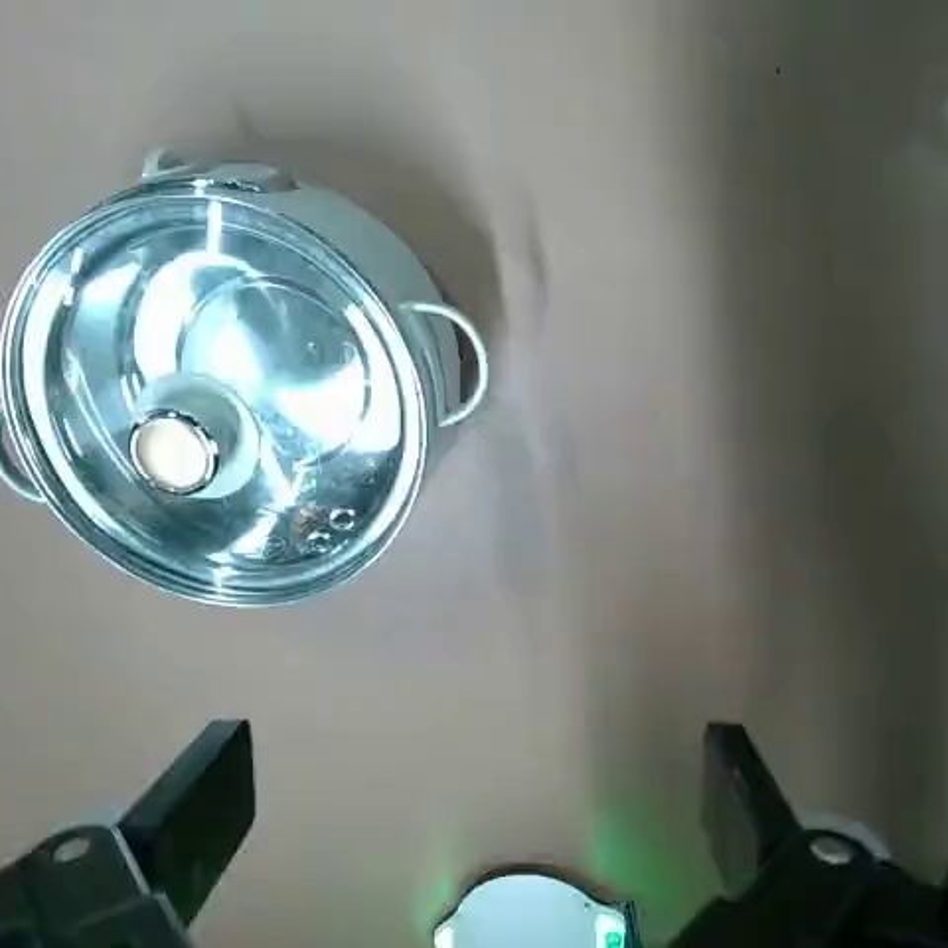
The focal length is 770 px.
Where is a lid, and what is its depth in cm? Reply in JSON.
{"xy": [216, 405], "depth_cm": 39.4}
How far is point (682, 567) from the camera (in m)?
0.600
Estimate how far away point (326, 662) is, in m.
0.650
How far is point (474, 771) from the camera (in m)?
0.686
